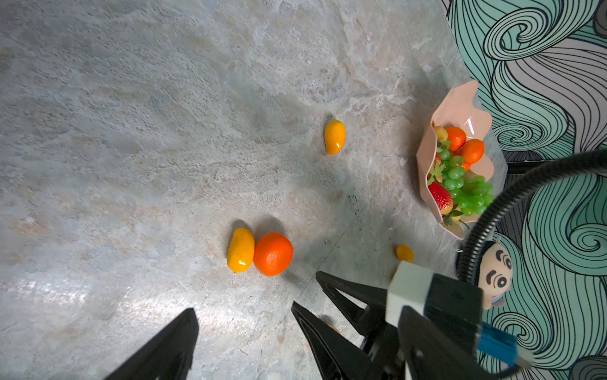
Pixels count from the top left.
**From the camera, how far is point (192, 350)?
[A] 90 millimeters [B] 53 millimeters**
A

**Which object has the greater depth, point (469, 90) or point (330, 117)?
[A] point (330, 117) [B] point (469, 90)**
B

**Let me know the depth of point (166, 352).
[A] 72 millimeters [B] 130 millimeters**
A

